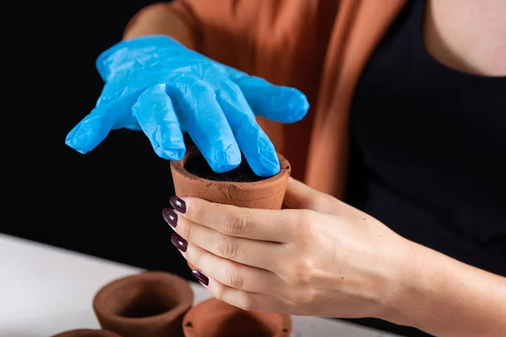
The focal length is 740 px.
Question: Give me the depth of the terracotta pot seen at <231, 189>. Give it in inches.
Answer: 18.8 inches

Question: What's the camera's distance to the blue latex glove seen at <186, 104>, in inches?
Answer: 20.5 inches

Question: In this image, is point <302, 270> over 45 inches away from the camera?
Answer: no

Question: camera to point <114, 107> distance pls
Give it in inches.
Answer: 20.8 inches

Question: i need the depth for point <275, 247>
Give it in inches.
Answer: 18.6 inches

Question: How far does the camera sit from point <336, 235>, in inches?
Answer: 18.8 inches

